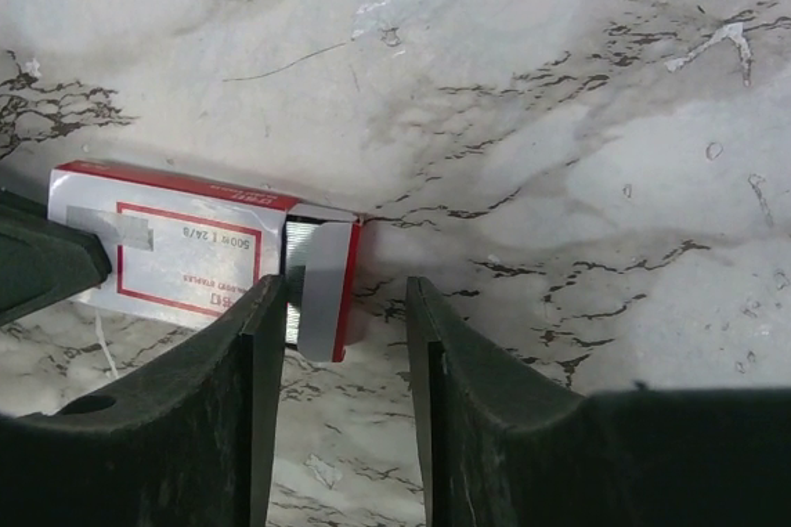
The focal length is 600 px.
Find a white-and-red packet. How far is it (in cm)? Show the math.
Location: (192, 234)
Edges: (48, 215), (350, 290)
Size in the image = sqrt((350 - 48)^2 + (290 - 215)^2) = 311 px
Real size: about 8.7 cm
Depth = focal length * real size / size in the image = 600 * 8.7 / 311 = 16.8 cm
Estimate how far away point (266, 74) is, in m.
0.155
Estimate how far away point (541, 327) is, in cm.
14.6
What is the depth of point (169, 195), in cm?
15.8
